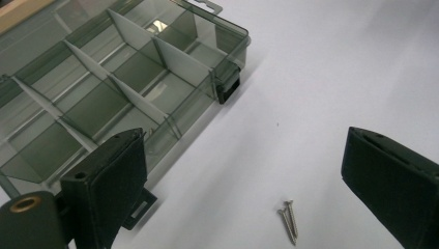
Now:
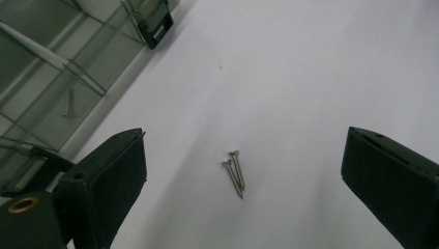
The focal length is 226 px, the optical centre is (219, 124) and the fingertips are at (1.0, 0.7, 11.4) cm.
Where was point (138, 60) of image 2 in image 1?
[208, 112]
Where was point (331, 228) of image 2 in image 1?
out of view
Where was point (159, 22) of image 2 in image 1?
[232, 85]
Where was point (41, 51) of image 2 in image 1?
[144, 103]
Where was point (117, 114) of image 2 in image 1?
[188, 156]
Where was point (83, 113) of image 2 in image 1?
[162, 152]
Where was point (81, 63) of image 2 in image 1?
[175, 117]
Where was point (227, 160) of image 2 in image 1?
[283, 208]
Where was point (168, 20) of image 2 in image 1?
[237, 82]
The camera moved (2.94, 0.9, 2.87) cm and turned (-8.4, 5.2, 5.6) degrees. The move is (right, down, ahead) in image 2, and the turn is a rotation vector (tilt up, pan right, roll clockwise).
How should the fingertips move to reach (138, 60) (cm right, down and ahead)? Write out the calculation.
Same point in image 1: (208, 112)
Lens distortion: small
With the camera's turn undone = (208, 112) rotated by (8.4, -5.2, -5.6) degrees = (184, 80)
Parallax in x = 184 - 138 = 46 px
Pixels from centre = 184 - 219 = -35 px
Depth = (focal length * move right - pixels from centre * move ahead) / parallax = (226 * 2.94 - (-35) * 2.87) / 46 = (664.44 - (-100.45)) / 46 = 764.89 / 46 = 16.6 cm
Right of the camera = (x - centre x) * depth / focal length = (138 - 219) * 16.6 / 226 = -5.9 cm
Down from the camera = (y - centre y) * depth / focal length = (60 - 124) * 16.6 / 226 = -4.7 cm
Offset = (right, down, depth) - fingertips = (-5.9, -4.7, 16.6) - (1.0, 0.7, 11.4) = (-6.9, -5.4, 5.2) cm
Is that point where the fingertips would close? no
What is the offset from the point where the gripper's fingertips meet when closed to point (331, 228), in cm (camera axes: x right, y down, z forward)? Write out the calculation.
Same point in image 1: out of view, so can't triangulate
Depth ~ 13.0 cm
Right of the camera = (x - centre x) * depth / focal length = (331 - 219) * 13.0 / 226 = 6.4 cm
Down from the camera = (y - centre y) * depth / focal length = (228 - 124) * 13.0 / 226 = 6.0 cm
Offset = (right, down, depth) - fingertips = (6.4, 6.0, 13.0) - (1.0, 0.7, 11.4) = (5.4, 5.3, 1.6) cm
Is that point where the fingertips would close? no
